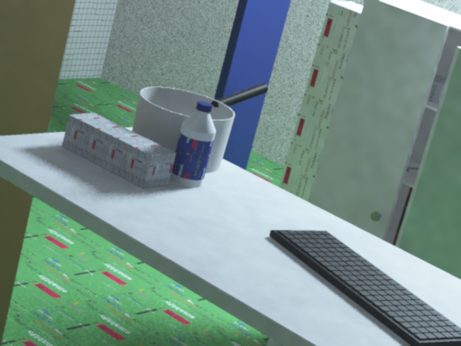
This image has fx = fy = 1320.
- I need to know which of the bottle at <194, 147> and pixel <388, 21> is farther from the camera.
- pixel <388, 21>
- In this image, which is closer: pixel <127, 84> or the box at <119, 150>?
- the box at <119, 150>
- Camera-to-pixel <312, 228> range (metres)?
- 2.51 m
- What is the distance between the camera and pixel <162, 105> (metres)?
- 2.79 m
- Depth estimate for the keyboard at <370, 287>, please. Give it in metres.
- 2.24 m
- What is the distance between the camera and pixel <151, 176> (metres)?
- 2.49 m
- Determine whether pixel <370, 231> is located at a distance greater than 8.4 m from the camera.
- nope
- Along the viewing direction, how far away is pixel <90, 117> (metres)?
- 2.60 m
